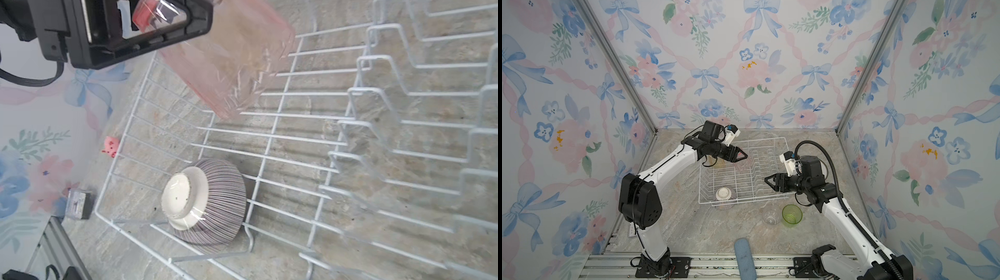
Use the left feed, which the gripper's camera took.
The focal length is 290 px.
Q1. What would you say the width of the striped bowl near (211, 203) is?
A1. about 9.4 centimeters

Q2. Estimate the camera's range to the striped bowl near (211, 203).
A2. about 30.7 centimeters

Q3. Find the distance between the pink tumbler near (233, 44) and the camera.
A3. about 19.2 centimeters

